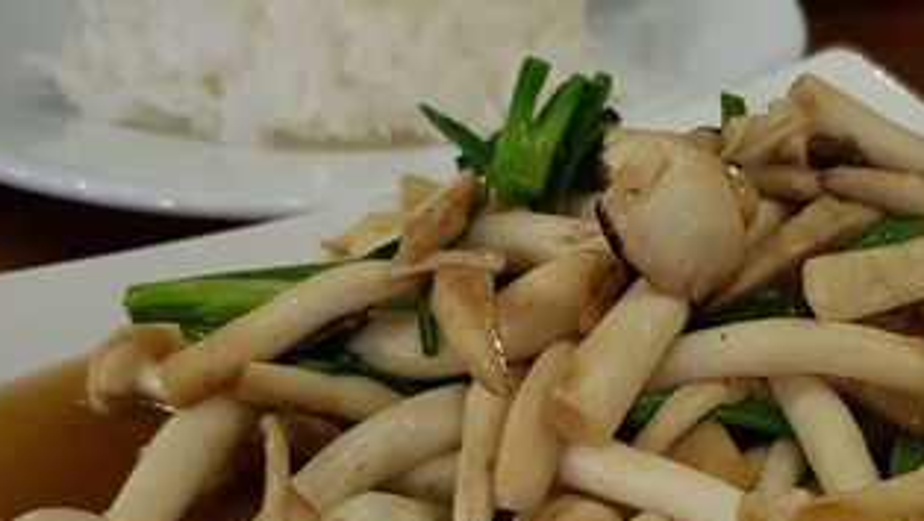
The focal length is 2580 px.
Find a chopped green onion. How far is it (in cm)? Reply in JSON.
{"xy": [210, 295], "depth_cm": 33.6}
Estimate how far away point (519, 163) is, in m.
0.34
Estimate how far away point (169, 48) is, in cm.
45.1
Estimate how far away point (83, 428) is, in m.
0.35
